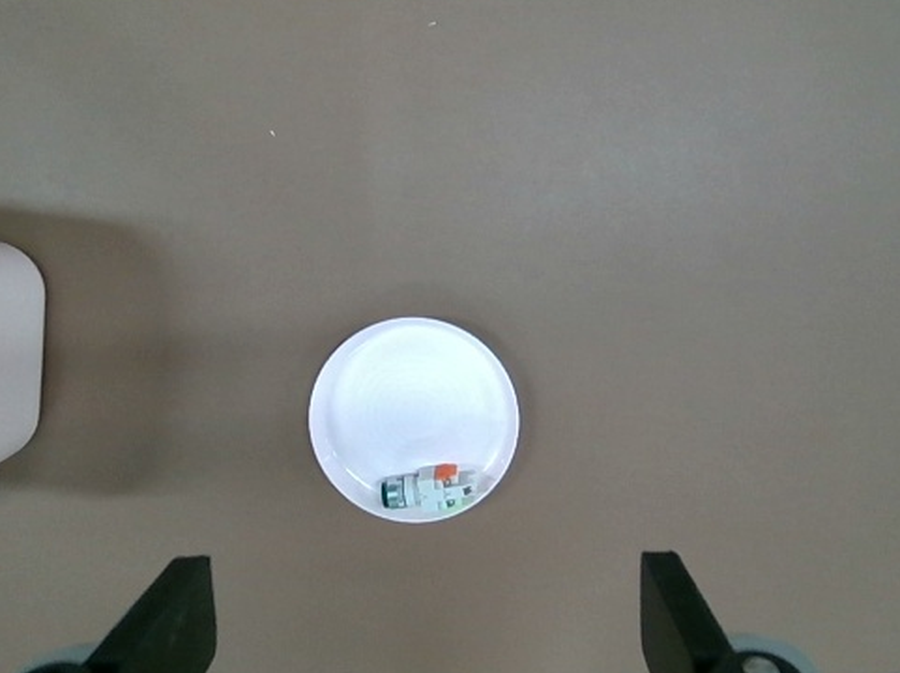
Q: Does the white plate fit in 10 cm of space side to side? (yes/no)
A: No
